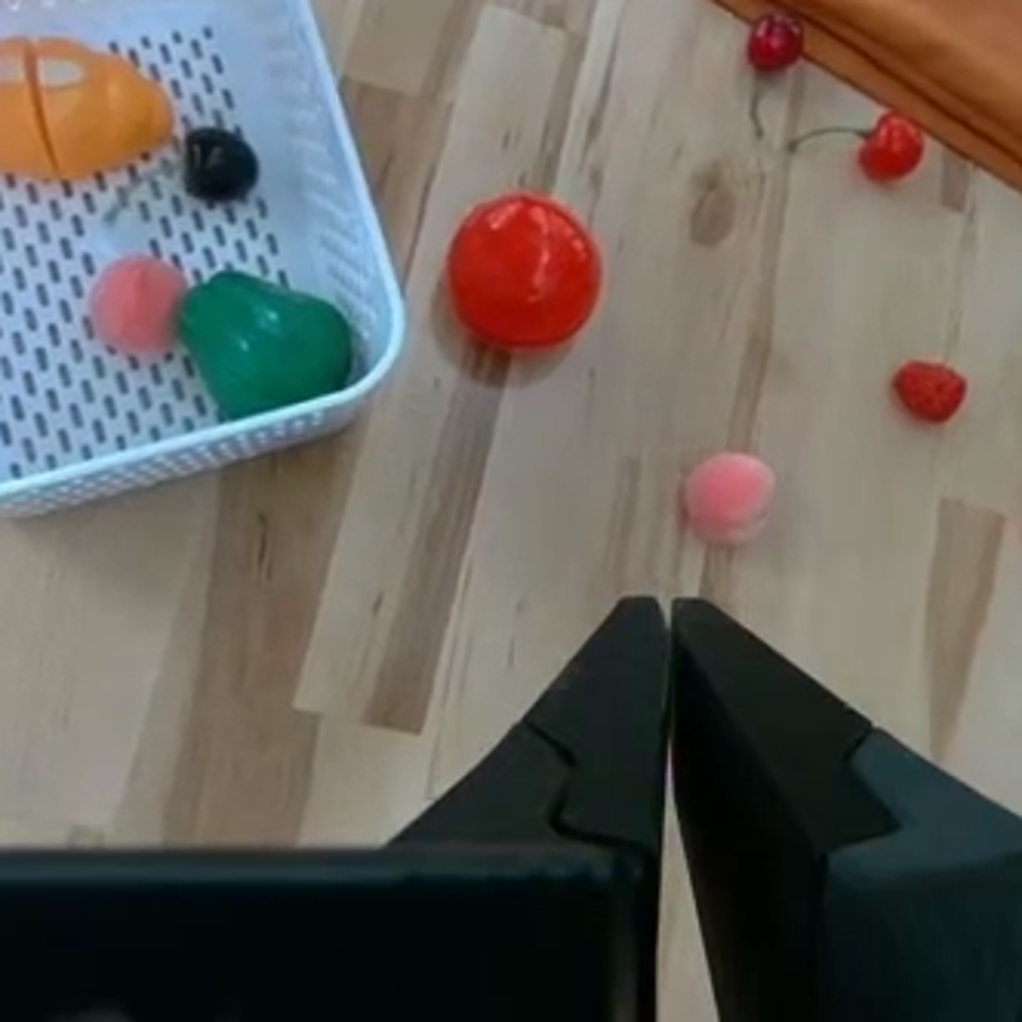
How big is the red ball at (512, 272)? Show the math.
True size ≈ 5.4 cm
Edges: (447, 272), (601, 272)
Apparent size = 601 − 447 = 154 px
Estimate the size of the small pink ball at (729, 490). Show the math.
True size ≈ 3.3 cm
Edges: (729, 454), (729, 543)
Apparent size = 543 − 454 = 89 px
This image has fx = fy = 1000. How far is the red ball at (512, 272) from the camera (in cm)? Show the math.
Depth = focal length × true size / apparent size = 1000 × 5.4 / 154 = 35.1 cm
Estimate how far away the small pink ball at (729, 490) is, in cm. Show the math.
Depth = focal length × true size / apparent size = 1000 × 3.3 / 89 = 37.1 cm
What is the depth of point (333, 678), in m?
0.34
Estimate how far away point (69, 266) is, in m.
0.34
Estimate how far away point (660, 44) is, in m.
0.41
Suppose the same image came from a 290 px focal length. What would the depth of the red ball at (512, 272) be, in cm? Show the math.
Depth = focal length × true size / apparent size = 290 × 5.4 / 154 = 10.2 cm
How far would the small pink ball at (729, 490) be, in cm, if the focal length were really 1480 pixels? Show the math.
Depth = focal length × true size / apparent size = 1480 × 3.3 / 89 = 54.9 cm
